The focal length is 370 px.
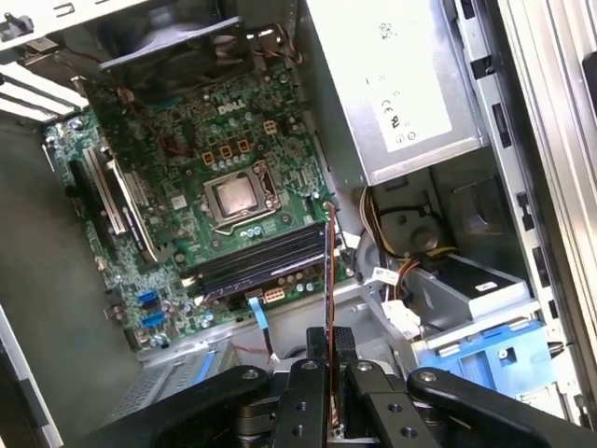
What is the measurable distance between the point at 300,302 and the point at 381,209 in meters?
0.13

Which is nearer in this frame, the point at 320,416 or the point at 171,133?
the point at 320,416

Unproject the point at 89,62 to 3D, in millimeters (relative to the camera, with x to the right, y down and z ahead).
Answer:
(-149, -118, 259)

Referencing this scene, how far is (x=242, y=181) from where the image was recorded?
1.188 feet

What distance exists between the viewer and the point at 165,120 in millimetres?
359

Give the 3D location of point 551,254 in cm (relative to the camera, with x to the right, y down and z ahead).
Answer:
(15.6, 1.6, 22.6)

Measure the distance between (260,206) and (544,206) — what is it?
23.6cm

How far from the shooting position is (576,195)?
215 mm

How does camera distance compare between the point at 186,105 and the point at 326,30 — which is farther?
the point at 186,105

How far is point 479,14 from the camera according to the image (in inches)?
8.33

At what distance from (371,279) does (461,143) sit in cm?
19.4

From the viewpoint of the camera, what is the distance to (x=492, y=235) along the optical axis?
27.4 cm

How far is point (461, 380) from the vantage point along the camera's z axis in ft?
0.35

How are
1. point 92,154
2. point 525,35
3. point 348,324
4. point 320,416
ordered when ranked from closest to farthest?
point 320,416 < point 525,35 < point 92,154 < point 348,324

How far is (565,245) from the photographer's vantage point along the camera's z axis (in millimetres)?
220

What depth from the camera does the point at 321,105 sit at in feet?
0.98

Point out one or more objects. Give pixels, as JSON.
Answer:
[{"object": "ram", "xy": [329, 271]}]

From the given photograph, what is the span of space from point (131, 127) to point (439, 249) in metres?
0.32
